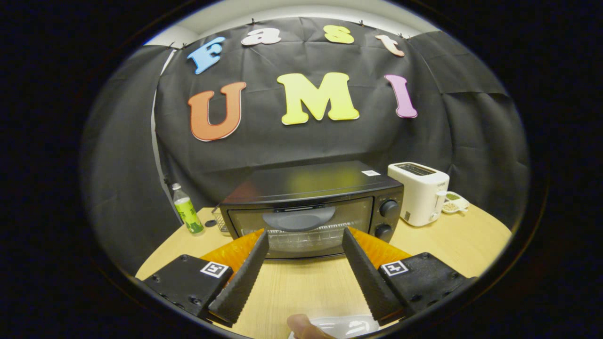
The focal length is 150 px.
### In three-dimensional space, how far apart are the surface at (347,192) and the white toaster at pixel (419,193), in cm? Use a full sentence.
As the crow flies, the surface at (347,192) to the white toaster at pixel (419,193) is 23.3 cm.

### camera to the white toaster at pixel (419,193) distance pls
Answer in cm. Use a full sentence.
In camera coordinates, the white toaster at pixel (419,193) has a depth of 30.6 cm.

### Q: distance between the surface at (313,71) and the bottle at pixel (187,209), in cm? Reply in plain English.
Straight-line distance, the surface at (313,71) to the bottle at pixel (187,209): 83.5 cm.

